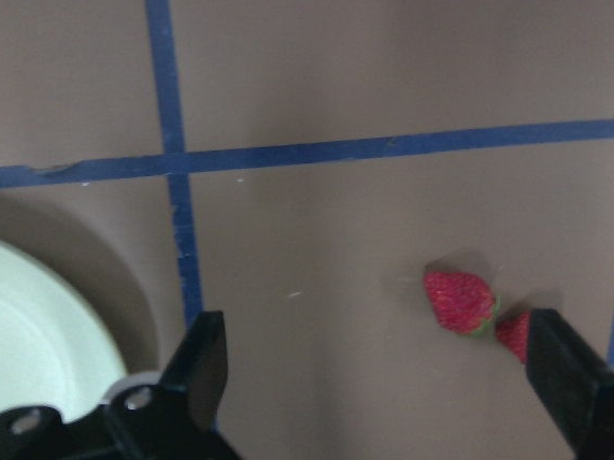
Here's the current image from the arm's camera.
camera range to the strawberry at (465,304): 24.2 centimeters
the strawberry at (465,304) span across: 3.2 centimeters
Euclidean distance the pale mint plate at (52,351) to the strawberry at (465,304): 19.7 centimeters
depth of the pale mint plate: 23.6 centimeters
